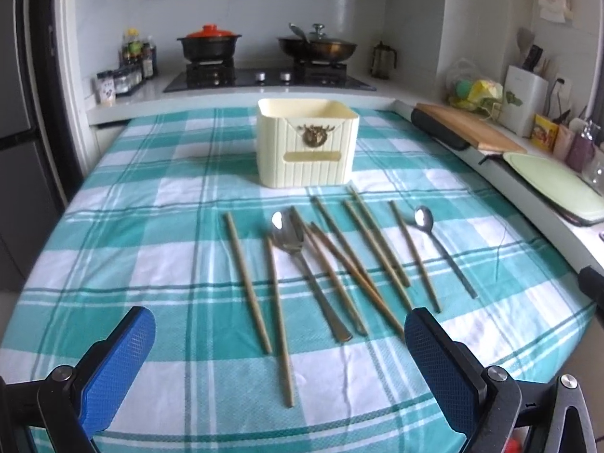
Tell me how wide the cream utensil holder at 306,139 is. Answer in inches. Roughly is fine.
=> My estimate is 6 in.
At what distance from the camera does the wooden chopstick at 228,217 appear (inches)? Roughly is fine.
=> It's 17 in away.
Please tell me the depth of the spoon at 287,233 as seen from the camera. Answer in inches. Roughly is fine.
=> That's 15 in.
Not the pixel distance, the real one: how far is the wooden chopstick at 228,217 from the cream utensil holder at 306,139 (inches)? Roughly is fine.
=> Best guess: 7 in.
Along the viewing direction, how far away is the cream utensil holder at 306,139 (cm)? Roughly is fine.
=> Close to 45 cm.
